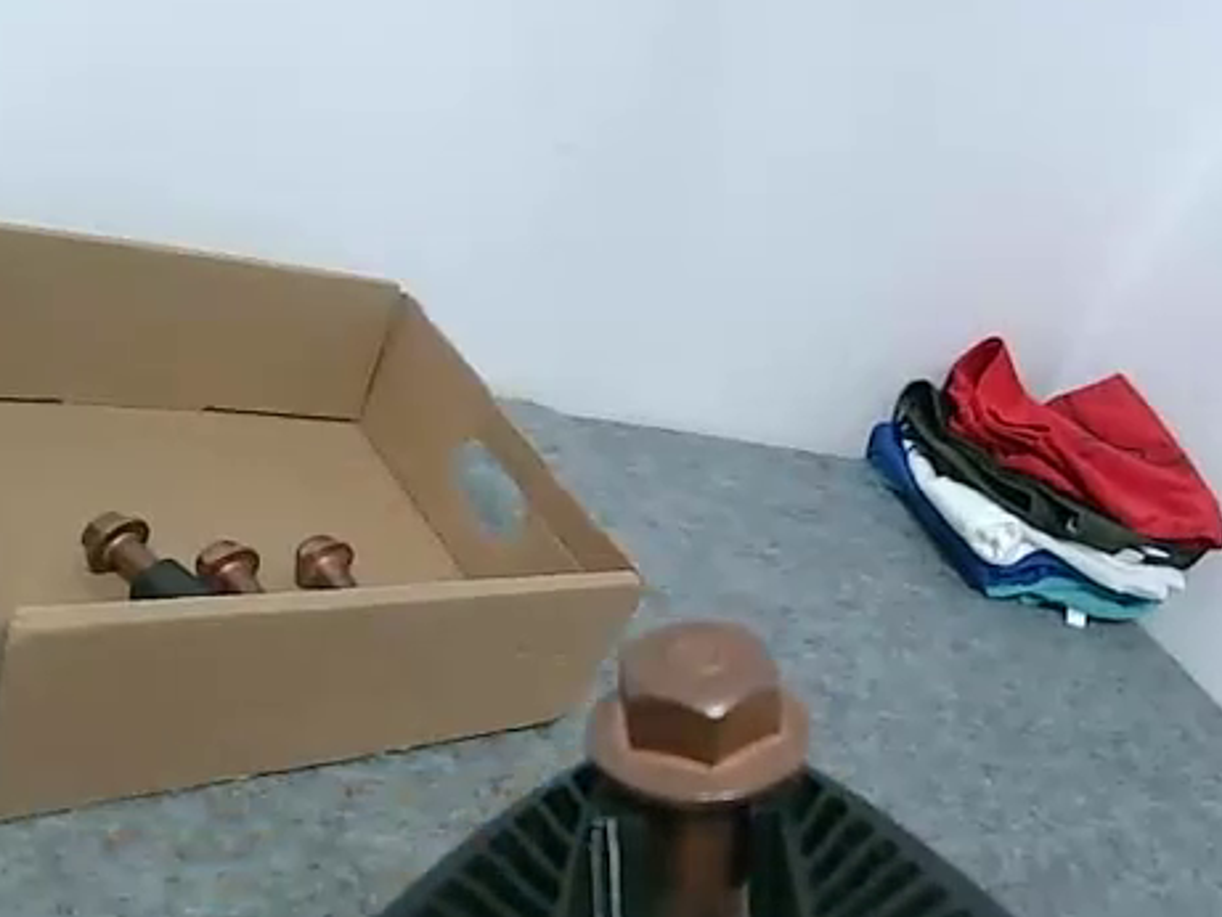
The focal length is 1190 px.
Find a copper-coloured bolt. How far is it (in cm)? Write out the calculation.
Location: (115, 541)
Opposite edges: (110, 512), (126, 578)
Apparent size = √((126 - 110)² + (578 - 512)²) = 68 px
True size ≈ 2.1 cm
Distance = focal length · true size / apparent size = 1190 · 2.1 / 68 = 36.8 cm
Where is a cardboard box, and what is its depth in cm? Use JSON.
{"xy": [255, 404], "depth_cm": 48.4}
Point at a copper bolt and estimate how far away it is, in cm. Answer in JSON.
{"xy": [698, 735], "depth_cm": 11.6}
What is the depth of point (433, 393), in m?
0.489
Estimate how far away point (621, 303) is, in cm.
61.0
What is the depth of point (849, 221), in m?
0.650
